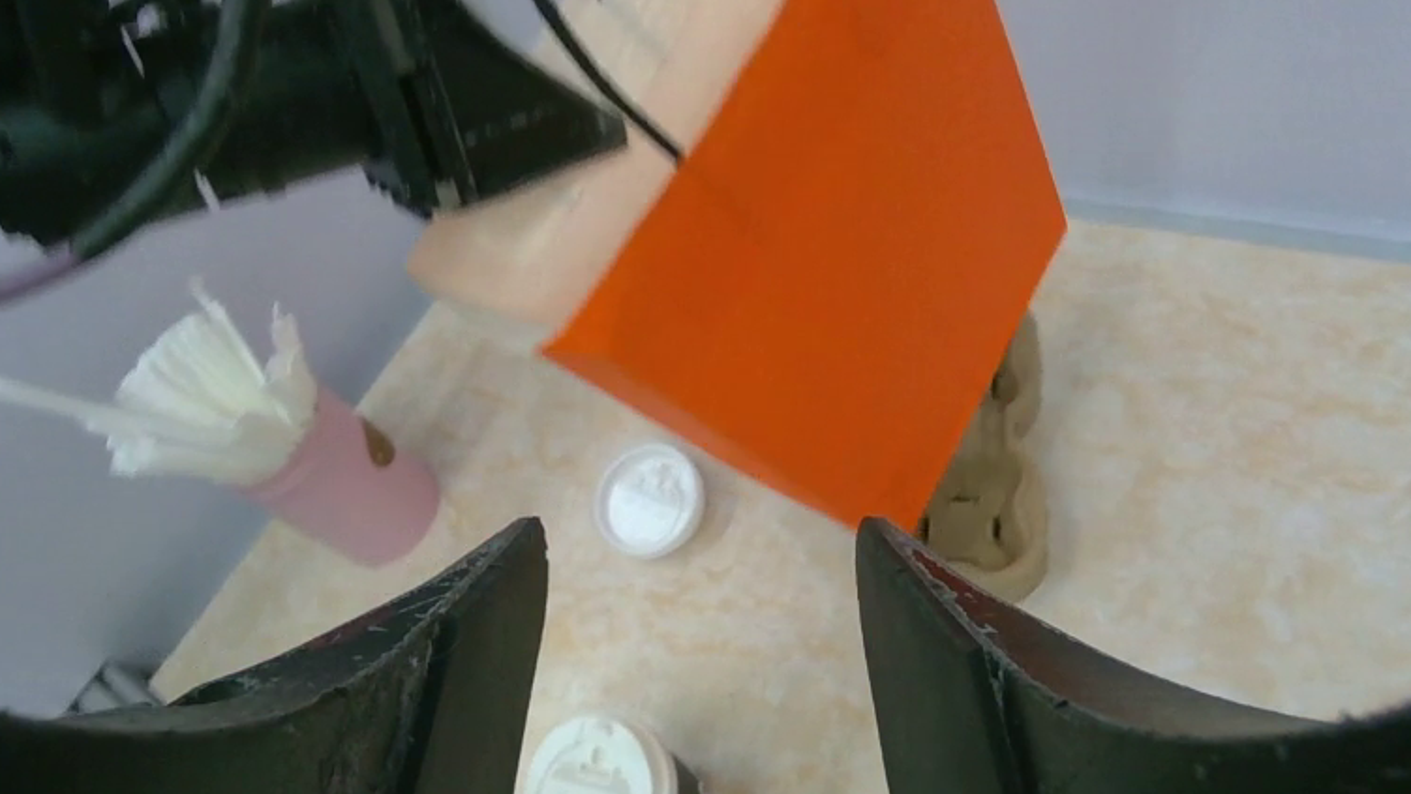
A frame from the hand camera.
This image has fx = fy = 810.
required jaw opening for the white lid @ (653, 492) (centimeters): 9
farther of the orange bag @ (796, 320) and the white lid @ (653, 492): white lid
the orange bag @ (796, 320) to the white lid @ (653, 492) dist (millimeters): 346
